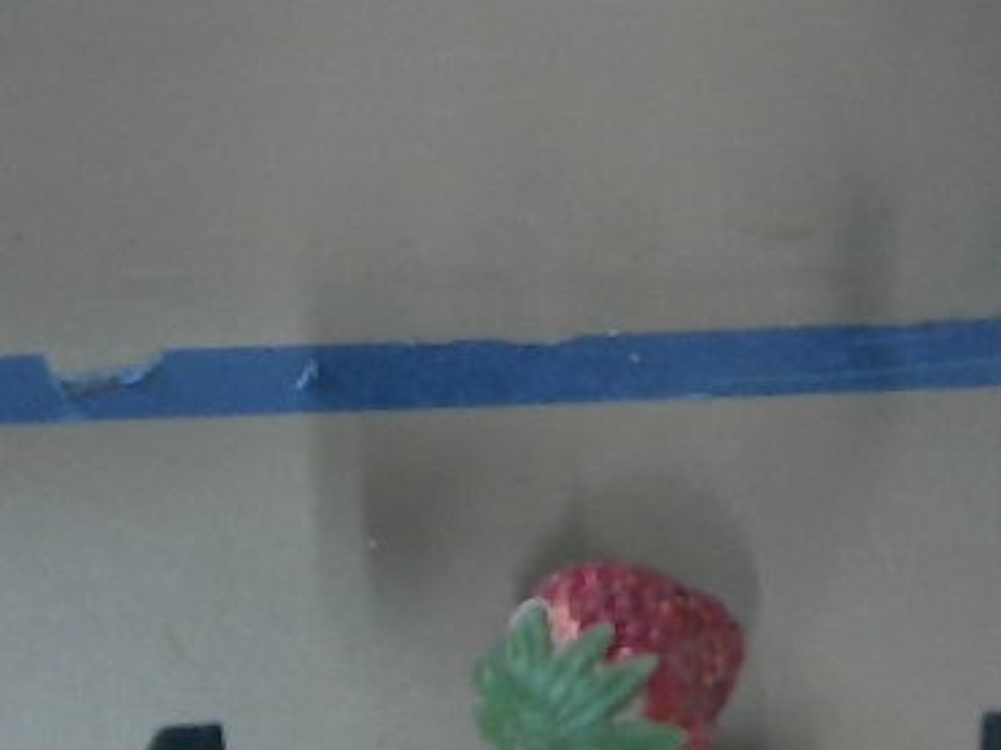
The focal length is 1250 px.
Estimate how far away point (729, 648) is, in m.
0.173
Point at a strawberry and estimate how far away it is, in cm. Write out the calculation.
Pixel: (608, 683)
Edges: (498, 644), (709, 740)
Apparent span = √((709 - 498)² + (740 - 644)²) = 232 px
Real span ≈ 3.0 cm
Depth = focal length × real span / apparent span = 1250 × 3.0 / 232 = 16.2 cm
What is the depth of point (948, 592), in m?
0.186
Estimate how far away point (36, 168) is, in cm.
17.6
